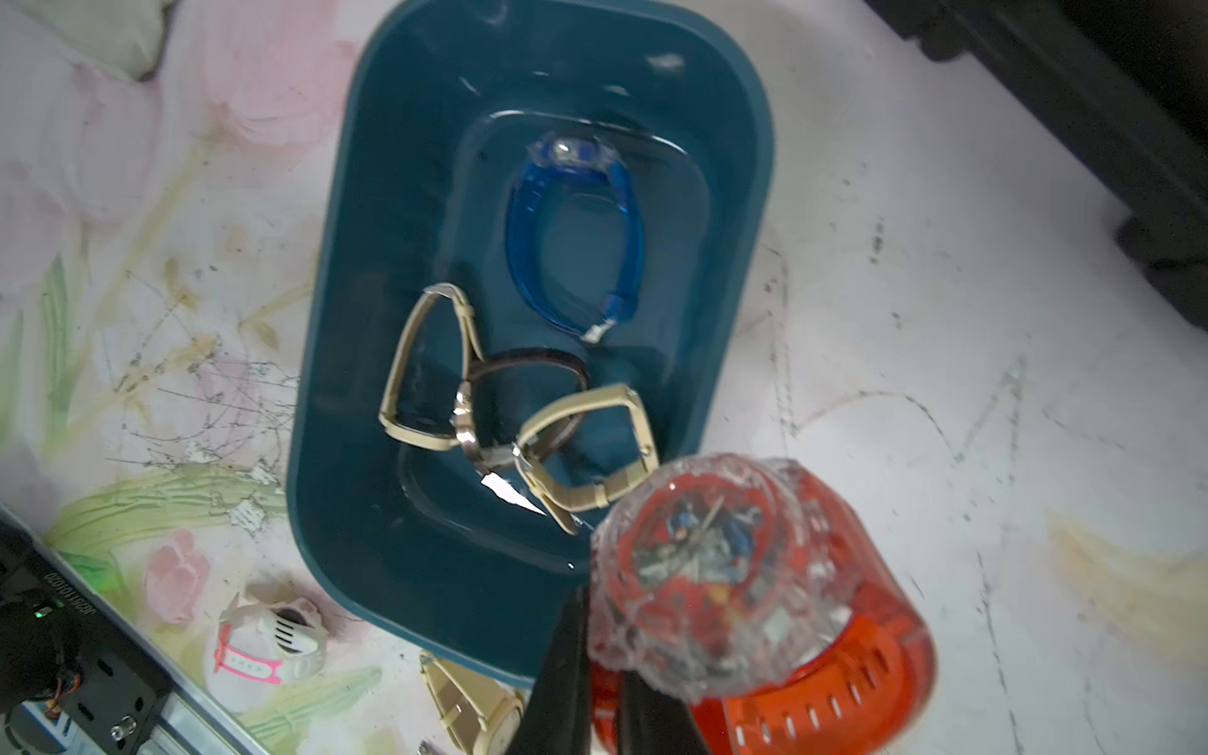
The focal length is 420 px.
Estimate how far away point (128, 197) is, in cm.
27.3
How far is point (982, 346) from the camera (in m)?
0.19
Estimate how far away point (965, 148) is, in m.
0.18
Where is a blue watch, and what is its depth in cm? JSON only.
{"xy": [576, 161], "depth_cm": 18.0}
